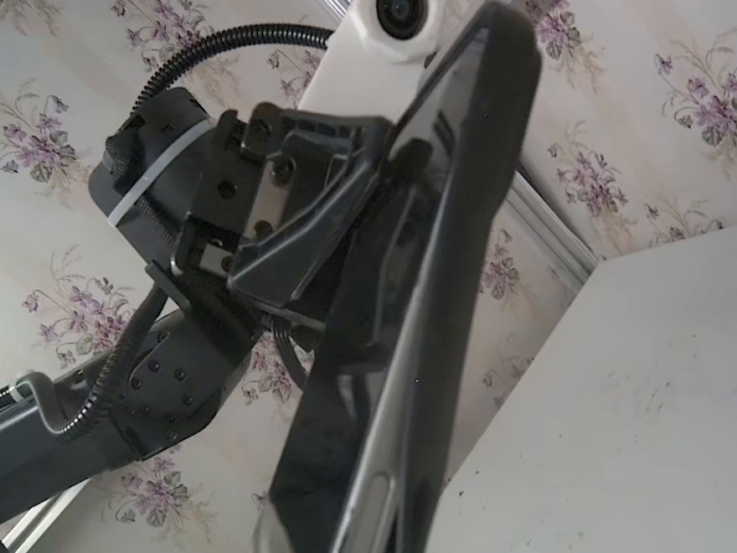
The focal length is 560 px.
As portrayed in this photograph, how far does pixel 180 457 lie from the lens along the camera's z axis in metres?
0.749

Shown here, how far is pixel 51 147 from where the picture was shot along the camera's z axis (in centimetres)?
76.7

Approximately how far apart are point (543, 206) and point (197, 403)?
73.9cm

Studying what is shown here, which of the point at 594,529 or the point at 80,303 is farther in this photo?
the point at 80,303

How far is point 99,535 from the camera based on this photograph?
708 millimetres

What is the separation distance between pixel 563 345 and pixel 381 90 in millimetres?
630

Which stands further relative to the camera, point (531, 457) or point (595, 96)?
point (595, 96)

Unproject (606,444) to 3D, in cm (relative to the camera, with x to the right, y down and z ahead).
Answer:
(24.6, 16.3, 55.8)

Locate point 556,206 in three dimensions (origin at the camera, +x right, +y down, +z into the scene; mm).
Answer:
(313, -104, 930)

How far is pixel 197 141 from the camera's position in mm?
285

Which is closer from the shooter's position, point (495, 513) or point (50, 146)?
point (495, 513)

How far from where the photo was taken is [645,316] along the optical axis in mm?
673

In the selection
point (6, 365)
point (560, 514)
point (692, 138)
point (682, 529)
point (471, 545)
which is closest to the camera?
point (682, 529)

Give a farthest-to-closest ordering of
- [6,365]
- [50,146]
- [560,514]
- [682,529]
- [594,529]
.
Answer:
[50,146], [6,365], [560,514], [594,529], [682,529]

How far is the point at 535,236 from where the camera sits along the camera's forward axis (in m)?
0.931

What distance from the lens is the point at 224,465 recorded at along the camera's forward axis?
0.762 m

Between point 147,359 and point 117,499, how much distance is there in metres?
0.532

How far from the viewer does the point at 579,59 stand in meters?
0.732

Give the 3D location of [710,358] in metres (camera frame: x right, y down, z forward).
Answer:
(0.331, 0.075, 0.525)

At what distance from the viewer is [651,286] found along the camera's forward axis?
71.1cm

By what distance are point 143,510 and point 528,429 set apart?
509 millimetres

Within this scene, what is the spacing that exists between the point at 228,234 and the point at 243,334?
0.085m

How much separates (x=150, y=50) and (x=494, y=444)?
69.1cm
